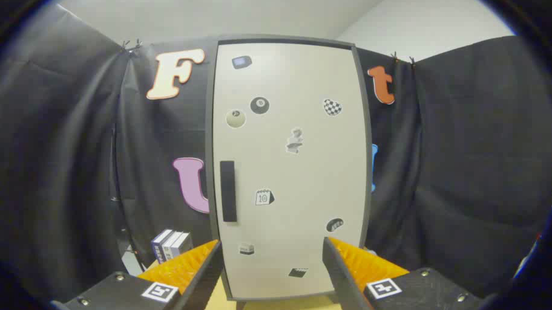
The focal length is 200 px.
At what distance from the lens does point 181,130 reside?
826mm

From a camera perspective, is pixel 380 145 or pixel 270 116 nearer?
pixel 270 116

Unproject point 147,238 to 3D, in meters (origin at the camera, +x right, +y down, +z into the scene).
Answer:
(-0.661, 0.482, 0.770)

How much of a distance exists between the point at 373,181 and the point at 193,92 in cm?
106.2

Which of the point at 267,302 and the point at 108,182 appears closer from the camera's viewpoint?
the point at 267,302

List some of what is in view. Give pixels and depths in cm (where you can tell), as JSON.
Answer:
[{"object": "pale cabinet door", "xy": [290, 169], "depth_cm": 42.0}, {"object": "black cloth", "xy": [464, 169]}, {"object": "dark bar handle", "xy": [227, 190], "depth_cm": 39.4}]

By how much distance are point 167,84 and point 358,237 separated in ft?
3.431

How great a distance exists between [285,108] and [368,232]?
1.018 m

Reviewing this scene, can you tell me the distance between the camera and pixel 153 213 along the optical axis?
0.790 meters

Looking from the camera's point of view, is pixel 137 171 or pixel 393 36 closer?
pixel 137 171

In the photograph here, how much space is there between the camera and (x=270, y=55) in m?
0.425

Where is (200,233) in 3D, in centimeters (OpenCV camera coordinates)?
(-35.9, 42.4, 82.5)

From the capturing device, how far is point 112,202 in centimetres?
70.7

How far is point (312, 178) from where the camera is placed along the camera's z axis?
42.4 centimetres

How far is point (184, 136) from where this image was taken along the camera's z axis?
82.8cm

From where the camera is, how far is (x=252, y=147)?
0.413 metres

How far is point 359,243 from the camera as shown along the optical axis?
439 millimetres

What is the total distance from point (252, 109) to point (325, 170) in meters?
0.221
